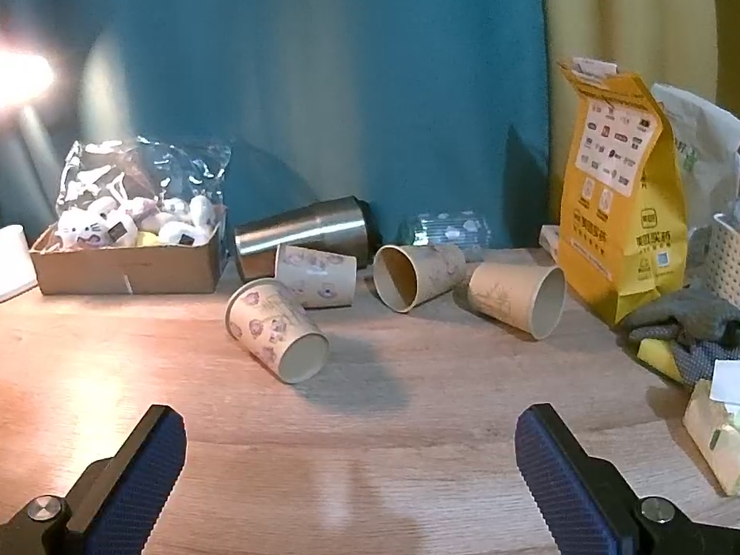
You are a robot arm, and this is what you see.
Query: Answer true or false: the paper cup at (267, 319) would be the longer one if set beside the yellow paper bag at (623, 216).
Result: false
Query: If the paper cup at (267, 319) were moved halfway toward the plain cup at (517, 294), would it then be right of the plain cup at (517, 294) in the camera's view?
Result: no
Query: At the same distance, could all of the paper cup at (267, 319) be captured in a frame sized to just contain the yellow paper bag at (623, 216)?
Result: yes
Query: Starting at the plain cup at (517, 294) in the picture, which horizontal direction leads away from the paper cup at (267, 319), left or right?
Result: right
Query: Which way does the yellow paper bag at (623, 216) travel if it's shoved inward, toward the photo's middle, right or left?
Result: left
